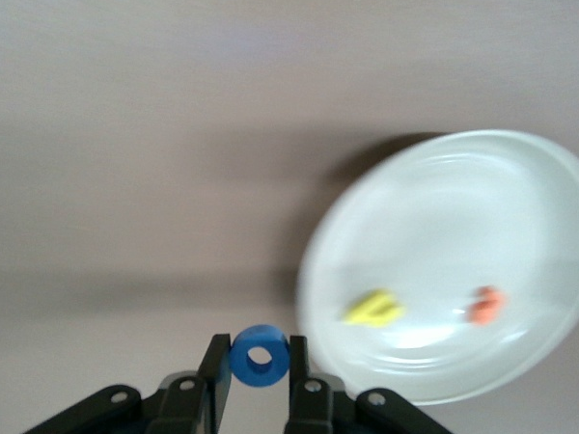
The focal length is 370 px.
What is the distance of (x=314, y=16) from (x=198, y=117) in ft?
0.268

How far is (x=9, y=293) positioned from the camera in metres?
0.227

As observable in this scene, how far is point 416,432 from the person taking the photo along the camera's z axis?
94 millimetres

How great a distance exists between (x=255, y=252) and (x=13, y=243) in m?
0.143

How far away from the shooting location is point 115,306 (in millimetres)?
239

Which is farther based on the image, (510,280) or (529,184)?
(510,280)

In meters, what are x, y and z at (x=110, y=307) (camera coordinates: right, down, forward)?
(-0.116, 0.059, 0.239)

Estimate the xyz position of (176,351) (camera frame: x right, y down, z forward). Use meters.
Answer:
(-0.079, 0.094, 0.257)

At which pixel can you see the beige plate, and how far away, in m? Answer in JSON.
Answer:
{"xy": [439, 230], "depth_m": 0.247}

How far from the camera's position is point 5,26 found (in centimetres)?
18.1

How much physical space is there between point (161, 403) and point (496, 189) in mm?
228

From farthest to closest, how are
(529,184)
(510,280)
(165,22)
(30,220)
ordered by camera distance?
(510,280)
(529,184)
(30,220)
(165,22)

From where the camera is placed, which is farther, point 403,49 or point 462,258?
point 462,258

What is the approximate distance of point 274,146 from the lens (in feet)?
0.714

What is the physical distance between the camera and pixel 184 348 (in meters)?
0.257

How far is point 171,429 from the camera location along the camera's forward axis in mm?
90

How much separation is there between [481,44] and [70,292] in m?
0.288

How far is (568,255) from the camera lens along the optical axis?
254 millimetres
